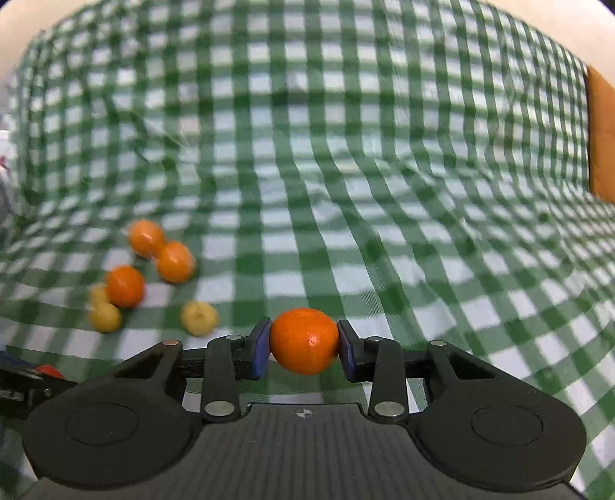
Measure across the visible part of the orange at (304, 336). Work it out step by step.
Physical span ≈ 3.0 cm
Endpoints: (304, 308), (304, 374)
Span in pixels = 374 − 308 = 66 px
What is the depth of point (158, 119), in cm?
39.0
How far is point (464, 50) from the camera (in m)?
0.386
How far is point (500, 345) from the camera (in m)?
0.185
